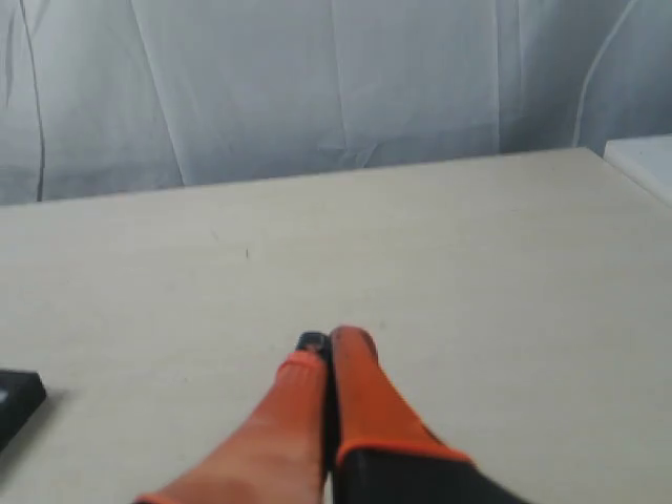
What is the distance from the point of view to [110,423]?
0.36 m

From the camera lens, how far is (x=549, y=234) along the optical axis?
517mm

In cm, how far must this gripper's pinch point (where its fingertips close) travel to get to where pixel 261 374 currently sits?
28.3

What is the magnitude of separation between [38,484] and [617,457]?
0.35 metres

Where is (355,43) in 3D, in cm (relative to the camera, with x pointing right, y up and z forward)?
(2.7, 24.4, 67.7)

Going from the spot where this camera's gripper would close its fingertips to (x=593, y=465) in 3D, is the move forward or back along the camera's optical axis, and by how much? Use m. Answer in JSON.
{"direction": "forward", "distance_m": 0.184}

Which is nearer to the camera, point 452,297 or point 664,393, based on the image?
point 664,393

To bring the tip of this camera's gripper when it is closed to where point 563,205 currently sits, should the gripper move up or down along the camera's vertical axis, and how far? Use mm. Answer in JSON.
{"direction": "up", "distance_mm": 59}

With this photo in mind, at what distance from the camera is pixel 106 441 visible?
347 mm

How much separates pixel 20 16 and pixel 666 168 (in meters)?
0.79

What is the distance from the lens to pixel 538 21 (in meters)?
0.67

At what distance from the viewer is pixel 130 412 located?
36.7cm

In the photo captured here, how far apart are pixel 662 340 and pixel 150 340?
1.300ft

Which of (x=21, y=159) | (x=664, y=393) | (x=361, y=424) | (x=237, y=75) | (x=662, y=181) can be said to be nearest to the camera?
(x=361, y=424)

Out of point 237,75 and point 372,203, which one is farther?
point 237,75

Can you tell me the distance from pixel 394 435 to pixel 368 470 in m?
0.01

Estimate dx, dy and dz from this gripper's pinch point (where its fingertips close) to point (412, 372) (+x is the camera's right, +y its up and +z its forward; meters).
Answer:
(0.057, -0.071, 0.257)

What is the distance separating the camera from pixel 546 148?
759 mm

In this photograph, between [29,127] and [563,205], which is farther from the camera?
[29,127]

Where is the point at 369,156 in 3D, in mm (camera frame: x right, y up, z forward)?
(50, 108, 756)

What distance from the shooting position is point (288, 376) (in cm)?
9.1

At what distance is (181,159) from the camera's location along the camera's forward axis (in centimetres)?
75.2

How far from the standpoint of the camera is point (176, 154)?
0.75m

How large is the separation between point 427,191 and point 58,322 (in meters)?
0.41

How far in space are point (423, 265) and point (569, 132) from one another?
1.311ft

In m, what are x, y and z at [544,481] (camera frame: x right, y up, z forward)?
(0.120, -0.143, 0.299)

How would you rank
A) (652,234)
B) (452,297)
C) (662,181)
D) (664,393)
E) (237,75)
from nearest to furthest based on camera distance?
(664,393) → (452,297) → (652,234) → (662,181) → (237,75)
